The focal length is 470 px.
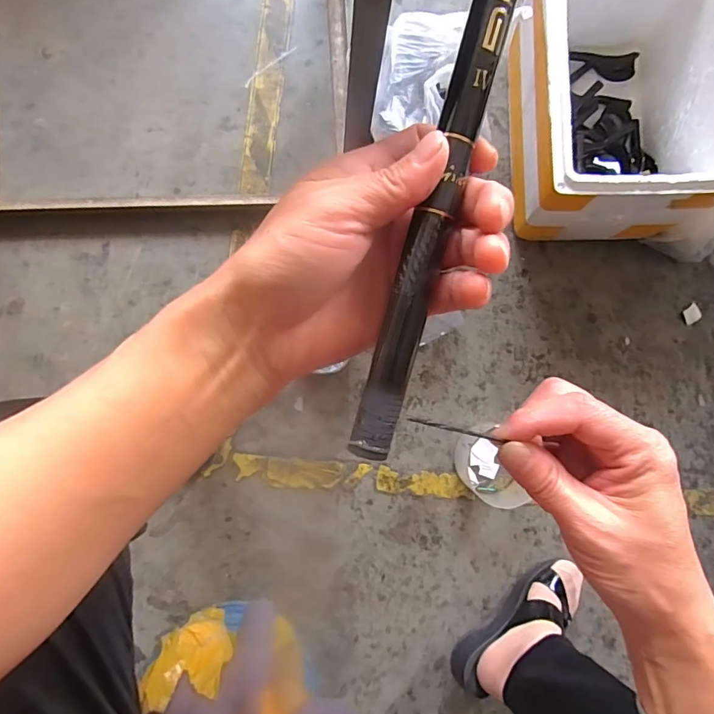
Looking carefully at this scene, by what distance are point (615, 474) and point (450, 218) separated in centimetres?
13.8

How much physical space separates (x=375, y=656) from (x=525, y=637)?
21.7cm

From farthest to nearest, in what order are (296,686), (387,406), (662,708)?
(296,686), (662,708), (387,406)

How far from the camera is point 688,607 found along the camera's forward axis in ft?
0.666

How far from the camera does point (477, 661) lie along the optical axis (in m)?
0.627

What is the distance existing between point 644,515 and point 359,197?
183mm

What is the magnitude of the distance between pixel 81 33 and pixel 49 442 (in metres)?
0.828

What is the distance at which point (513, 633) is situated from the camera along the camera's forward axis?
2.099 ft

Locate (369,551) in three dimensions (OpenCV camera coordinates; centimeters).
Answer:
(2.0, 28.5, 70.5)

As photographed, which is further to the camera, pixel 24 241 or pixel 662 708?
pixel 24 241

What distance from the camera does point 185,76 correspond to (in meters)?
0.741

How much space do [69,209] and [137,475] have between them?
0.661 meters

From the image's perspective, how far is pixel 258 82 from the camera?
0.740 meters

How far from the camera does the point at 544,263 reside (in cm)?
72.3

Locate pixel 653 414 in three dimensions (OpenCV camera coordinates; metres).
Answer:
(0.476, 0.092, 0.736)

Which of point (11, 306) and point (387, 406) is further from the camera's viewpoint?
point (11, 306)

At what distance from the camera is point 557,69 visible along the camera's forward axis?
1.782ft

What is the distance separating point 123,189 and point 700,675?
2.672ft

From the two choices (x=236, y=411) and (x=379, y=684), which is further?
(x=379, y=684)

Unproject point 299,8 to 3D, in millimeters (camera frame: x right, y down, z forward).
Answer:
(-91, -562, 756)

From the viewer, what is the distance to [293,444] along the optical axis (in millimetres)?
706

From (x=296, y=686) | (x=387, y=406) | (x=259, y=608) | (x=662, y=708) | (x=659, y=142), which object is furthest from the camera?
(x=659, y=142)

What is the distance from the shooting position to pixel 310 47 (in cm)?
75.3
